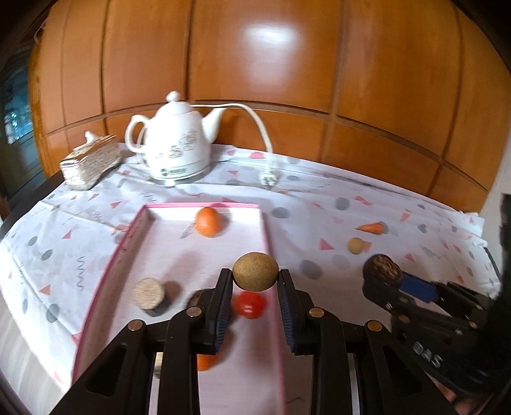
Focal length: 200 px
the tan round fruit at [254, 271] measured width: 0.03 m
